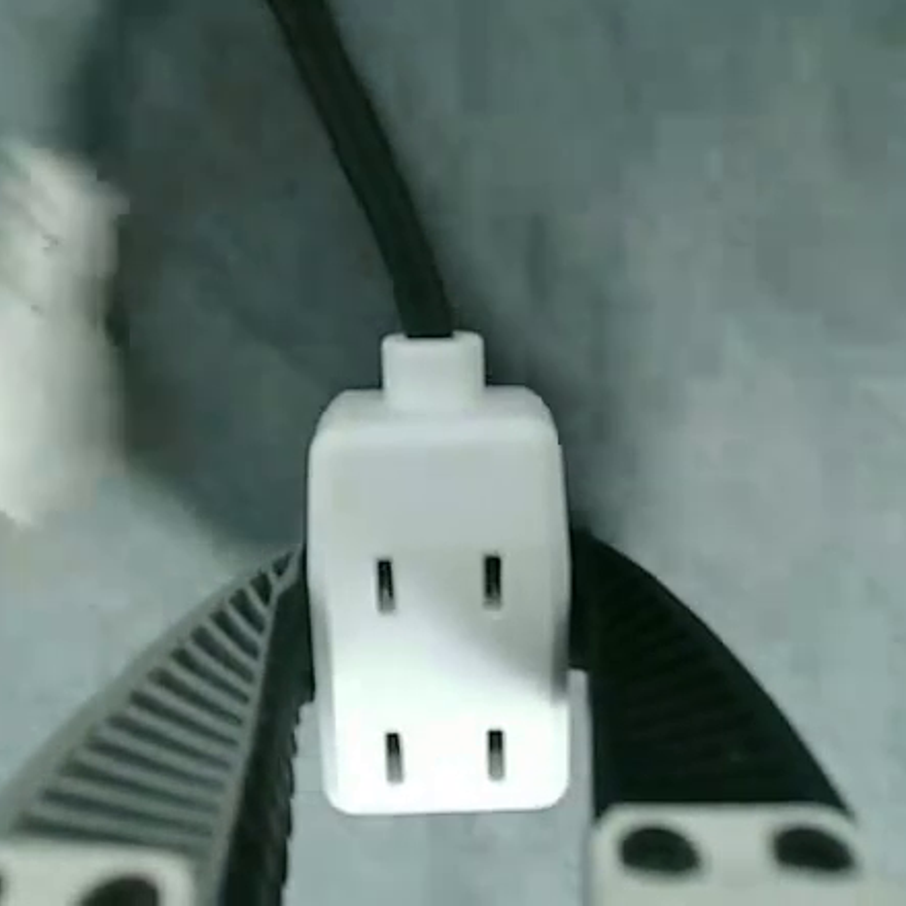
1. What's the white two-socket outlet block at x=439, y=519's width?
Best guess: 3.1 centimetres.
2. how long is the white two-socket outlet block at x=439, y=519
Best guess, 6.0 centimetres.
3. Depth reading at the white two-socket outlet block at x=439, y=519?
11.0 centimetres from the camera.
